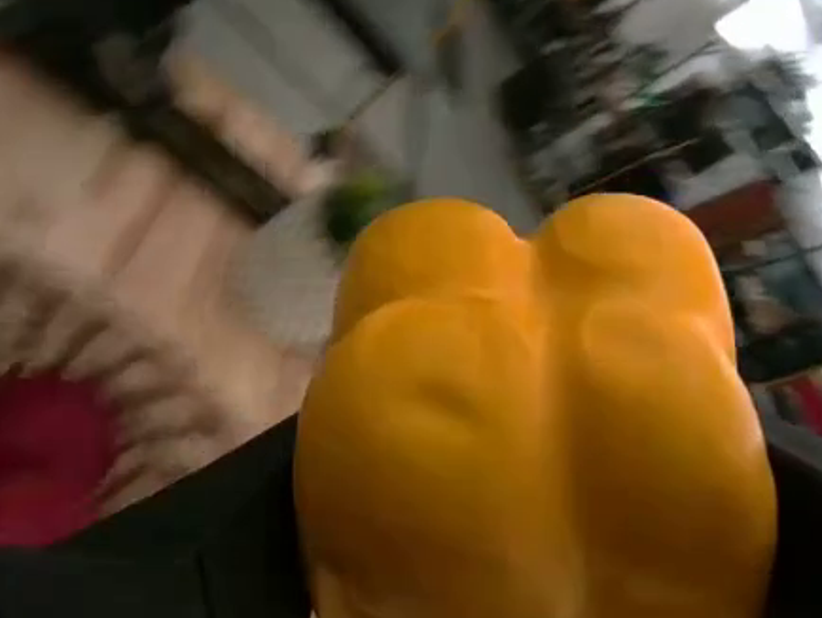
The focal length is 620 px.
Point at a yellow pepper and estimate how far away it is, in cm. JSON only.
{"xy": [538, 497], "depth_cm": 6.9}
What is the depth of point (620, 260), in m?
0.084
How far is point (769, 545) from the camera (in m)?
0.076
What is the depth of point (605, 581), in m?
0.073
